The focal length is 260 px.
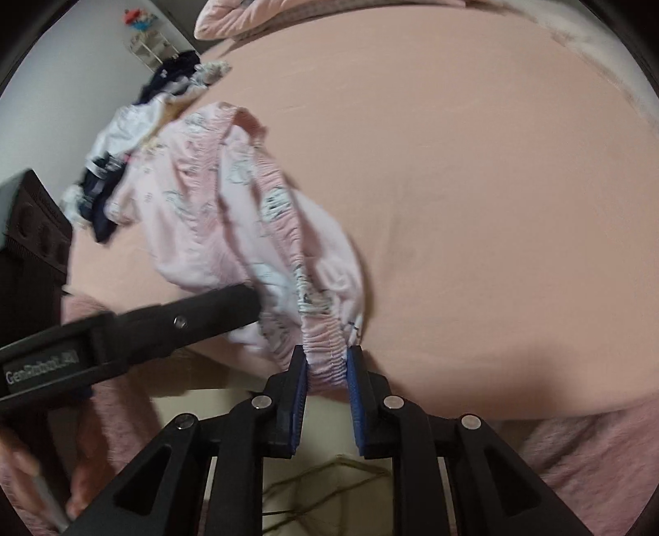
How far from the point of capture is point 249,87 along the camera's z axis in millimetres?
318

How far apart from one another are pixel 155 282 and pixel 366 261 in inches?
8.04

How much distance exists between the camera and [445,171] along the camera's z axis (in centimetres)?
14.2

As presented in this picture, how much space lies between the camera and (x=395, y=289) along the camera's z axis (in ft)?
0.415

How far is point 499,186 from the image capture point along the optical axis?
0.125 m

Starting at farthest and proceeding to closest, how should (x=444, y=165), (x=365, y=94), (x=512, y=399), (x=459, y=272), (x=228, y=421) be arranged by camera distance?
1. (x=365, y=94)
2. (x=444, y=165)
3. (x=459, y=272)
4. (x=512, y=399)
5. (x=228, y=421)

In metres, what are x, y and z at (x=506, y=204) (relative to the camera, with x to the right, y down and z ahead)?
(0.102, -0.039, 0.120)

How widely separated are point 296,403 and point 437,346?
7.1cm

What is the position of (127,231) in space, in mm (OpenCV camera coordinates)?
(-296, -60, 287)

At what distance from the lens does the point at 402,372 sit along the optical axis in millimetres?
109

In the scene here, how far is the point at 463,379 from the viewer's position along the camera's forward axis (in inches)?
3.84

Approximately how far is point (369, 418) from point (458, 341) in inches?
2.45

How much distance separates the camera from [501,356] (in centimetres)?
9.4

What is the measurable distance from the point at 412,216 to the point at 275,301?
0.292 feet

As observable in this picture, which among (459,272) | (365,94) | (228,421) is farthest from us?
(365,94)

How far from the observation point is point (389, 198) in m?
0.148

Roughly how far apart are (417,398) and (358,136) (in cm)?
18.1

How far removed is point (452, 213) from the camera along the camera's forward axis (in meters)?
0.130

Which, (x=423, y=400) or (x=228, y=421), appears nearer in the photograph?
(x=228, y=421)

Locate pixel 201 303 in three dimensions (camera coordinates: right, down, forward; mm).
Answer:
(-58, 15, 106)

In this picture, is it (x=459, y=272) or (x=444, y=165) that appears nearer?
(x=459, y=272)

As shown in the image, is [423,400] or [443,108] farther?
[443,108]

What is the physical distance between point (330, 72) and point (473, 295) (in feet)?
0.978
